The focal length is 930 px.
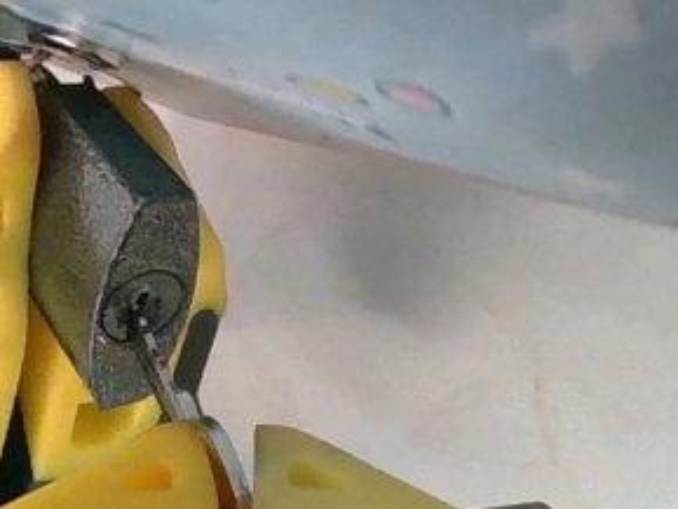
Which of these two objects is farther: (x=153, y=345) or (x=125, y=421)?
(x=125, y=421)

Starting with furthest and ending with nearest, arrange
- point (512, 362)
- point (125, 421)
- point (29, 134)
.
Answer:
point (512, 362)
point (125, 421)
point (29, 134)

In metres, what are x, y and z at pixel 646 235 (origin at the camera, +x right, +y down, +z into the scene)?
(0.046, -0.003, 0.146)

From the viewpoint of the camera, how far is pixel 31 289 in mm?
120

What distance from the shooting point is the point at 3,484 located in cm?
14.6

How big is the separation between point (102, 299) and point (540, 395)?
0.302 feet

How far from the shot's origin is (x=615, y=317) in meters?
0.15

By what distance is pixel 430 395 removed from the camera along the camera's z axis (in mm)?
207

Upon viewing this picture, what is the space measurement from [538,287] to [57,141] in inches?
3.68

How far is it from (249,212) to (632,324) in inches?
6.59

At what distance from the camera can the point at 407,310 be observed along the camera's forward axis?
213 millimetres

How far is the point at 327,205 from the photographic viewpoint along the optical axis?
0.24 meters

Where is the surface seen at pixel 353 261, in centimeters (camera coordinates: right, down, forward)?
(0.3, 0.1, 23.5)

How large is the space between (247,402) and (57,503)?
242 mm

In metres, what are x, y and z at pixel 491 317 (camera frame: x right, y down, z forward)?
(0.029, 0.012, 0.185)

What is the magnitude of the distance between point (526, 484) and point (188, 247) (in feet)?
0.31

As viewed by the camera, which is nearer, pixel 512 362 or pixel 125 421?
pixel 125 421

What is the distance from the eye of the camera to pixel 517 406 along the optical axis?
0.590ft

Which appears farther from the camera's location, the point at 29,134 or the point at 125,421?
the point at 125,421

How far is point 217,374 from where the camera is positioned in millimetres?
343

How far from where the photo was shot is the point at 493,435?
0.616ft

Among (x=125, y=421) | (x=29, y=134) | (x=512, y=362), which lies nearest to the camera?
(x=29, y=134)

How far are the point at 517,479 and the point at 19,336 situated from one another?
10.1 cm
